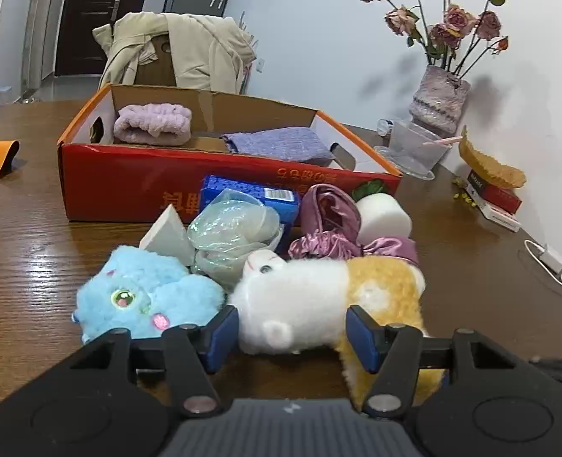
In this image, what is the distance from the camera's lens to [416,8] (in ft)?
2.563

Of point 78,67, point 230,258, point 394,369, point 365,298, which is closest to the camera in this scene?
point 394,369

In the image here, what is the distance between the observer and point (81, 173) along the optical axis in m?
0.209

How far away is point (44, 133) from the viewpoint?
13.59 inches

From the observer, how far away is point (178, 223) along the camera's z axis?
0.215m

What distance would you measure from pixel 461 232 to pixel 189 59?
1.005m

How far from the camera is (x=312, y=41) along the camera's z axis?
1.313 m

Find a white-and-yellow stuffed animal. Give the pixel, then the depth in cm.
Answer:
(320,295), 15.9 cm

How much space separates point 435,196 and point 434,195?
0.035 feet

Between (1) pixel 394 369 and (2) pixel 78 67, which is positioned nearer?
(1) pixel 394 369

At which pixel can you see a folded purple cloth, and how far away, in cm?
(282, 145), 41.9 cm

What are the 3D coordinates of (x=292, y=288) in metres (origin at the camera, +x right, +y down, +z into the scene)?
(0.006, 0.030, 0.157)

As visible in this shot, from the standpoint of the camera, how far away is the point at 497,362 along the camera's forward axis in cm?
6.7

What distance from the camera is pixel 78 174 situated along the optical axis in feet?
0.685

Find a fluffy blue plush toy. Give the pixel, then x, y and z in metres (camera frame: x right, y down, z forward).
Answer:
(147, 291), at (-0.072, 0.034, 0.158)

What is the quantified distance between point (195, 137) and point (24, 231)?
284 millimetres

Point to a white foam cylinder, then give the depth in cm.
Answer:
(384,217), 27.7 cm

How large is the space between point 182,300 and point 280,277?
5.5cm

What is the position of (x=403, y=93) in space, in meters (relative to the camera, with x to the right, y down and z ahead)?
(0.389, -0.437, 0.898)

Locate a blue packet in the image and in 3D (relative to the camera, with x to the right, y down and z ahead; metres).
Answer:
(253, 198), at (-0.019, -0.021, 0.221)

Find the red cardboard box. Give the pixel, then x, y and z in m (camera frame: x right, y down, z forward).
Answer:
(147, 181), at (-0.106, -0.038, 0.235)

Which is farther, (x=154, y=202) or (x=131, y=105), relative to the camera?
(x=131, y=105)

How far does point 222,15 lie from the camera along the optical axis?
97.53 inches
